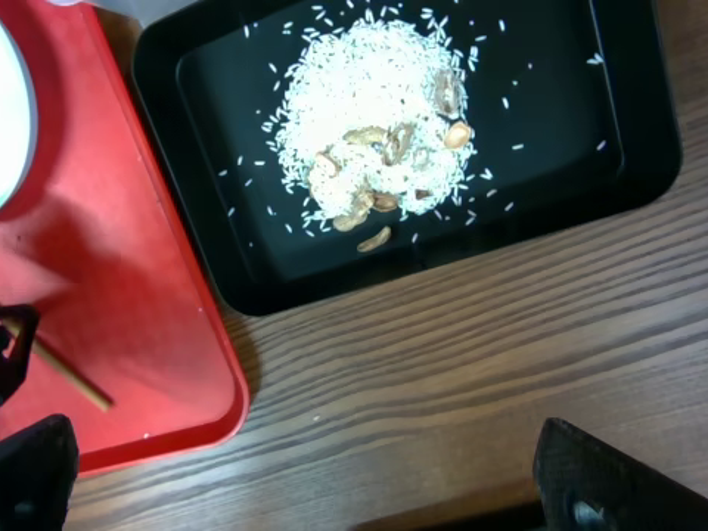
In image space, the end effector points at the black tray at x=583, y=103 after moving up.
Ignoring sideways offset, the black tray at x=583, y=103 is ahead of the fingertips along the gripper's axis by 22 cm.
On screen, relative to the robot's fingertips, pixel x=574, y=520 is lower.
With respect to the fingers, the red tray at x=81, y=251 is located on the left.
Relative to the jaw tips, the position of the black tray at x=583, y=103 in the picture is higher.
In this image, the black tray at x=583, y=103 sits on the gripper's right.
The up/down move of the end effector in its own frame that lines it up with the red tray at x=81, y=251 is 7 cm down.
